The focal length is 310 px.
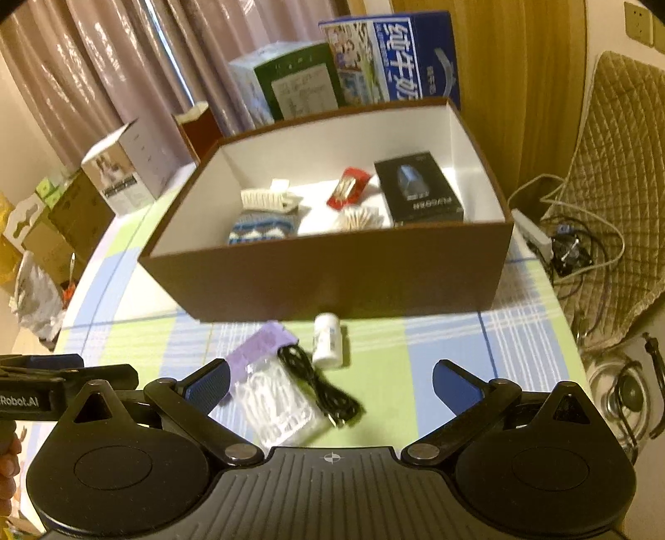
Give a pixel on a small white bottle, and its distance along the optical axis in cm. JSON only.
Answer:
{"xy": [328, 341], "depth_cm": 27.6}

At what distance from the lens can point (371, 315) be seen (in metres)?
0.300

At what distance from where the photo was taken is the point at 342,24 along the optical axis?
1.381 feet

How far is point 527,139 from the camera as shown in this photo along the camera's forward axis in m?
0.621

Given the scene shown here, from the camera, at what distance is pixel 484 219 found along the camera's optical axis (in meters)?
0.268

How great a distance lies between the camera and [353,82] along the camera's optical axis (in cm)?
53.1

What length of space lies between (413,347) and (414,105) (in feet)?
0.975

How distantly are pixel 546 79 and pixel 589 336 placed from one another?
60.8 centimetres

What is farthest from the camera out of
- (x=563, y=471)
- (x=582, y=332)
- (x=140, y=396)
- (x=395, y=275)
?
(x=582, y=332)

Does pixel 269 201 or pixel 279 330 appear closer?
pixel 279 330

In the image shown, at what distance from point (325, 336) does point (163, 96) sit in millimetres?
1511

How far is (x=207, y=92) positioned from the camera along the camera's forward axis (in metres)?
1.157

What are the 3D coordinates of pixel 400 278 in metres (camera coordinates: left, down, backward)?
(-0.055, -0.006, -0.248)

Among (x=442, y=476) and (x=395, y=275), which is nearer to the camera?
(x=442, y=476)

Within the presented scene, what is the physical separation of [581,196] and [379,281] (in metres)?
0.706

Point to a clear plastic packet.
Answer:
(279, 407)

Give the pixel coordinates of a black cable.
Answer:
(320, 386)

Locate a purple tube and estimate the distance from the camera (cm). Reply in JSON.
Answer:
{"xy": [262, 345], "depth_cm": 30.5}

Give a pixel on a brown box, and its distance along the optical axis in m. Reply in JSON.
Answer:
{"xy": [333, 283], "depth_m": 0.263}

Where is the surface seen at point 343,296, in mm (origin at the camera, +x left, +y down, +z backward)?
(-10, 9, -277)

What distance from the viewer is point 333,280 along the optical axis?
0.851ft

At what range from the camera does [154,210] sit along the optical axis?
587 millimetres
